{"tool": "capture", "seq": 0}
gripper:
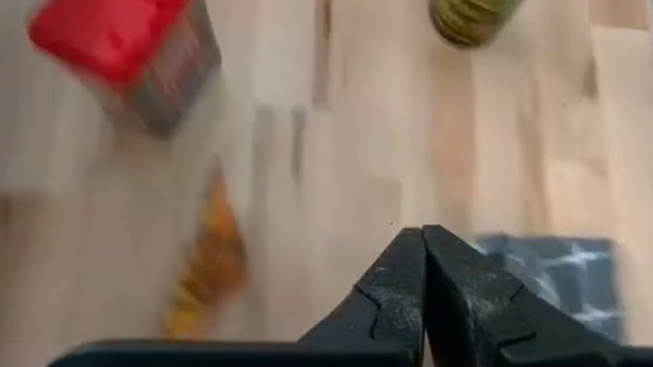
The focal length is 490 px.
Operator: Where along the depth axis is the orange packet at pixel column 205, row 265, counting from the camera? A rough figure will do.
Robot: 26 cm
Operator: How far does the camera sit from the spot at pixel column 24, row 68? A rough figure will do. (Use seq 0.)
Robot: 28 cm
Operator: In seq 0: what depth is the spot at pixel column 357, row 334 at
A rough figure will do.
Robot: 6 cm
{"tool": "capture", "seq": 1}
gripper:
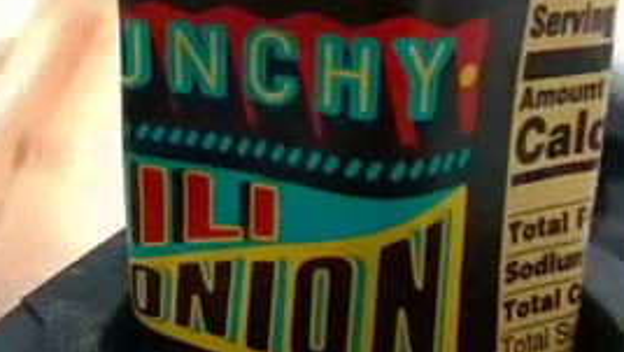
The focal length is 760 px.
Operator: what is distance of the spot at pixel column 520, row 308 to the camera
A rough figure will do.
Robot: 7 cm
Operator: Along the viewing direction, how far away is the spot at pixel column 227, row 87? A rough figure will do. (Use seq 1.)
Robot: 6 cm
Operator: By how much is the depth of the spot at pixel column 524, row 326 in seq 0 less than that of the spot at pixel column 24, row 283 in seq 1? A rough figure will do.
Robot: 31 cm
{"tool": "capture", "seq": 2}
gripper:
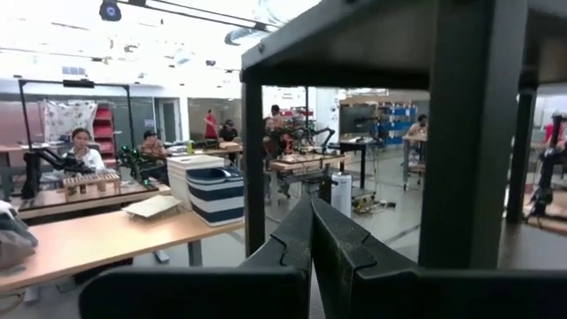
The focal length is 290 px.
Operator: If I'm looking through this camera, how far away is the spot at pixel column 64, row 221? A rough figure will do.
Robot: 177 cm
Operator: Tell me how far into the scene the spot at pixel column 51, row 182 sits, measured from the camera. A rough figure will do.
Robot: 276 cm
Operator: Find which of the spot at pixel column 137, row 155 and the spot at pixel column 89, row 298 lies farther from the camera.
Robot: the spot at pixel column 137, row 155
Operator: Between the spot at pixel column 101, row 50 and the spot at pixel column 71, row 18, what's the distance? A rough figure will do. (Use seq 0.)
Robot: 2 cm
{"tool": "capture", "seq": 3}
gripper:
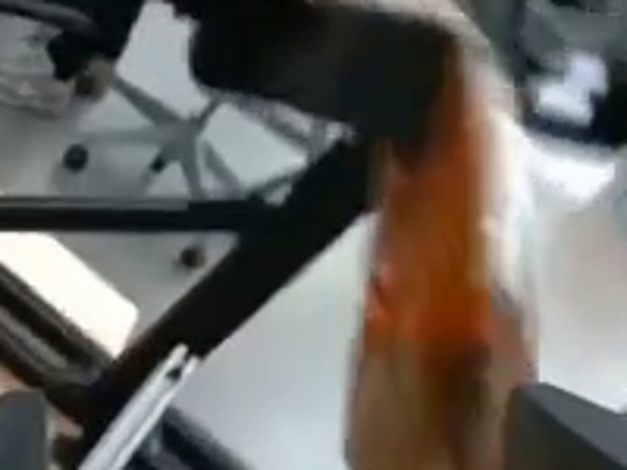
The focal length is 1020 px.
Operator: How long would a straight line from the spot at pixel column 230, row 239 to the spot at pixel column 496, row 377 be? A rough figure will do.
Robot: 49 cm
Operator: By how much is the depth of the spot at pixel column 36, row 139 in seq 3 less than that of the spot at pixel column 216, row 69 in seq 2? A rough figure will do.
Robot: 226 cm
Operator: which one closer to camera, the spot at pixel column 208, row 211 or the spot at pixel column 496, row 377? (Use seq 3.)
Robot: the spot at pixel column 496, row 377
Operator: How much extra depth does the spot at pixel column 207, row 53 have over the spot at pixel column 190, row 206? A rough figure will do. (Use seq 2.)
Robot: 276 cm
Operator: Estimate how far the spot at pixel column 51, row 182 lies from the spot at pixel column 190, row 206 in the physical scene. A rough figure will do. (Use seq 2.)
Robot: 190 cm
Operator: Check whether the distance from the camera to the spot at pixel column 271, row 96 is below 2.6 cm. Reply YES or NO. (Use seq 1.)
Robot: NO
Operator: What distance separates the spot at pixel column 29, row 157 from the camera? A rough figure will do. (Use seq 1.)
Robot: 43 cm
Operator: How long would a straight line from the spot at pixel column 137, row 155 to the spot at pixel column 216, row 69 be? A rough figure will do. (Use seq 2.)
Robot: 222 cm
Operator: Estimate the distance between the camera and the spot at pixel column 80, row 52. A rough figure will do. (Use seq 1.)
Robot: 52 cm
